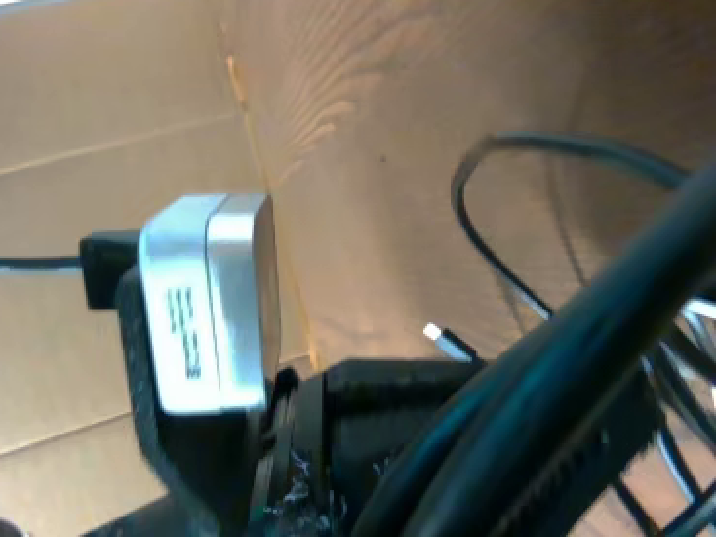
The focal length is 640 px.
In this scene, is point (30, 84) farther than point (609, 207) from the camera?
Yes

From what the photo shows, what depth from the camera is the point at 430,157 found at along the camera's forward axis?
35.7cm

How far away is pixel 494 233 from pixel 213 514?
205 mm

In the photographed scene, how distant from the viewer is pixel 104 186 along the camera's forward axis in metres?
0.881

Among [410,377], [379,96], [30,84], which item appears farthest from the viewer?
[30,84]

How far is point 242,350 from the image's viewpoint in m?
0.133

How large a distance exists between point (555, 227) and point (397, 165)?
0.554ft

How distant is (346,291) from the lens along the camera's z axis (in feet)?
2.158

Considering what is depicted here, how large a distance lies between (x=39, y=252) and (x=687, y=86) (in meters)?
0.864

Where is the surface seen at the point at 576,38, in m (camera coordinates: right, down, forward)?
(0.073, -0.076, 0.215)

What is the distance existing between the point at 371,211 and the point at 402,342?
108 mm

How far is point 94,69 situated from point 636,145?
33.40 inches

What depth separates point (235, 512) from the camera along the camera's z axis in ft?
0.485

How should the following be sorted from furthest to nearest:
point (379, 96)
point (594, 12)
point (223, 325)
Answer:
point (379, 96) → point (594, 12) → point (223, 325)

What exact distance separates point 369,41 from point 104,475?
2.474ft

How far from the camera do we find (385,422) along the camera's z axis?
6.43 inches

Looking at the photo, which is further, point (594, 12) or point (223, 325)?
point (594, 12)

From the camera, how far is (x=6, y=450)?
0.847 m

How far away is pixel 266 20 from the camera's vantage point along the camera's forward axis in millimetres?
649

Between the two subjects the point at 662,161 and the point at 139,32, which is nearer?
the point at 662,161

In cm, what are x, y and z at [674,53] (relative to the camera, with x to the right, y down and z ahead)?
(8.7, -5.9, 17.8)

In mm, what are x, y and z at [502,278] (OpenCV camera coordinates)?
(71, 5, 313)

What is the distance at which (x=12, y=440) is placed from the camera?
0.849 metres
